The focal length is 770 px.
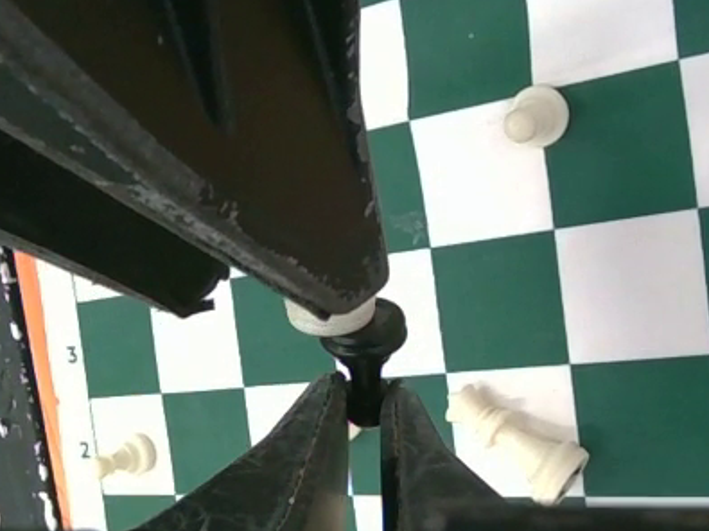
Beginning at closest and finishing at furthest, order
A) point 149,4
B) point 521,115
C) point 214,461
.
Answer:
1. point 149,4
2. point 521,115
3. point 214,461

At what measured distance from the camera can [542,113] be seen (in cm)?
19.8

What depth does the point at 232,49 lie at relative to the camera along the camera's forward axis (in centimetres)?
8.6

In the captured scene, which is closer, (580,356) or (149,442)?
(580,356)

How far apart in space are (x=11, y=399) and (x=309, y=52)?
0.274 m

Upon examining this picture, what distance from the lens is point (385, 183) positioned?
0.760 feet

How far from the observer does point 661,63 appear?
0.192m

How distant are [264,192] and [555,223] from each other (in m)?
0.134

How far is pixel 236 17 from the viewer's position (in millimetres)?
87

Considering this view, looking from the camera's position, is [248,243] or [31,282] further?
[31,282]

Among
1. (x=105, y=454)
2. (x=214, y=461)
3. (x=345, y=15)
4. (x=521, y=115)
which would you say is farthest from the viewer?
(x=105, y=454)

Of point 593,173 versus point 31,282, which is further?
point 31,282

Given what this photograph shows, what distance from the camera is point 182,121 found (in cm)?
7.9

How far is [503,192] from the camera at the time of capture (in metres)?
0.214

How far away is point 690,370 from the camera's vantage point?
0.628 feet

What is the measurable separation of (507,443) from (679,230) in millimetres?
72

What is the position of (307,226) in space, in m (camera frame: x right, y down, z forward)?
(-0.006, -0.005, 0.097)

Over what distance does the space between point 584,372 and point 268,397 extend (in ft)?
0.346

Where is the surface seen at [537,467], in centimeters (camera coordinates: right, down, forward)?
(4.8, 5.3, 19.8)

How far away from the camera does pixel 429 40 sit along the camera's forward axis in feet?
0.730

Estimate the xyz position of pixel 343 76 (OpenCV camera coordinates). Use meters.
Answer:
(-0.001, -0.024, 0.100)

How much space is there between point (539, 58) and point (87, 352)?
0.196 meters

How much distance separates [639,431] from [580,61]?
0.099 metres
